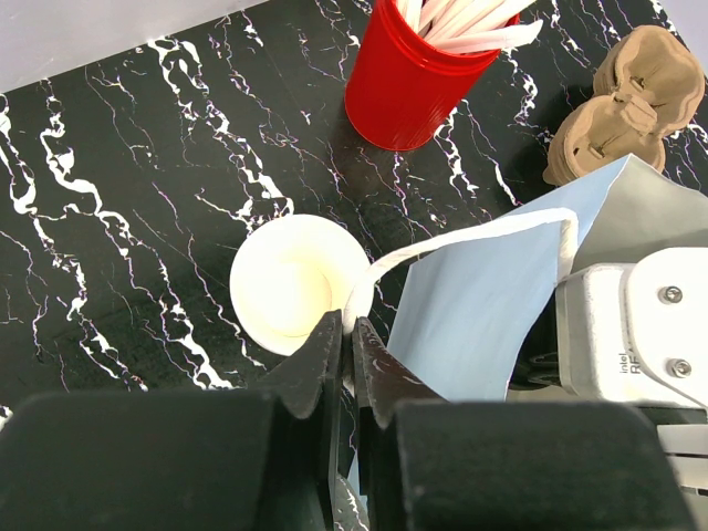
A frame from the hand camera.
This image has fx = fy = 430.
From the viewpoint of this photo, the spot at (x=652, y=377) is 14 centimeters away.
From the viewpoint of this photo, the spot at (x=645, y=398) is 14 centimeters away.
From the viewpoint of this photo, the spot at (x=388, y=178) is 44 centimeters away.
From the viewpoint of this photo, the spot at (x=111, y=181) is 39 centimeters away.
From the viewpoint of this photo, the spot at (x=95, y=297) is 37 centimeters away.
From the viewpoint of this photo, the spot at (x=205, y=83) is 42 centimeters away.
